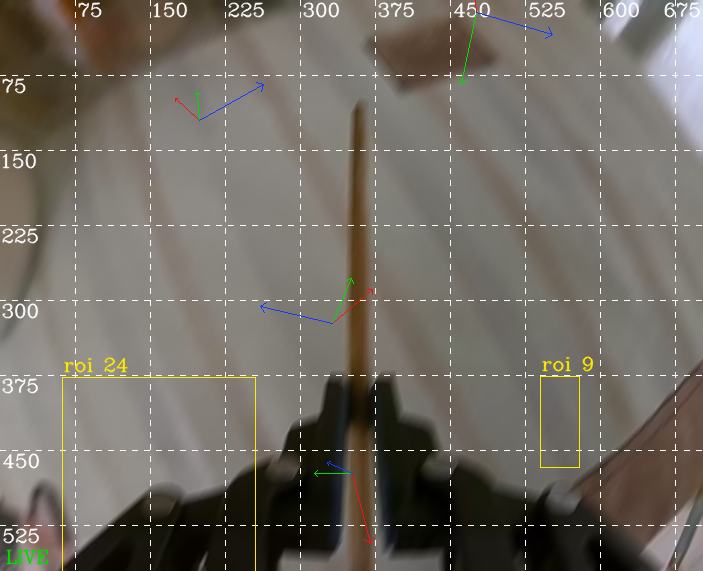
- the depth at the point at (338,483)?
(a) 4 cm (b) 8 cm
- (b) 8 cm
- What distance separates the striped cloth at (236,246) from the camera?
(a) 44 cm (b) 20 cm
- (b) 20 cm
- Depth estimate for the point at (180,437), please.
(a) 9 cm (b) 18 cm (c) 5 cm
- (b) 18 cm
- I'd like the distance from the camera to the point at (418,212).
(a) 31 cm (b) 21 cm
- (b) 21 cm
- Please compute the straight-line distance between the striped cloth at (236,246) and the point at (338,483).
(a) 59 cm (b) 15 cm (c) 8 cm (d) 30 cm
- (b) 15 cm
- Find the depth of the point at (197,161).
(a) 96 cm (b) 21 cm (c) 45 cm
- (b) 21 cm
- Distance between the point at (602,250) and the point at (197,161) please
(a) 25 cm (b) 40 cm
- (a) 25 cm
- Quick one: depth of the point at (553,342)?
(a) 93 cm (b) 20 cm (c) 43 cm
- (b) 20 cm
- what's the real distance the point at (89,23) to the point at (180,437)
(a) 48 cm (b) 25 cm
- (b) 25 cm
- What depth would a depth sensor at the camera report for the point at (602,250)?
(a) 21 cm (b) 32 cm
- (a) 21 cm
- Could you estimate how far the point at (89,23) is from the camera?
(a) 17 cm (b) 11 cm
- (a) 17 cm
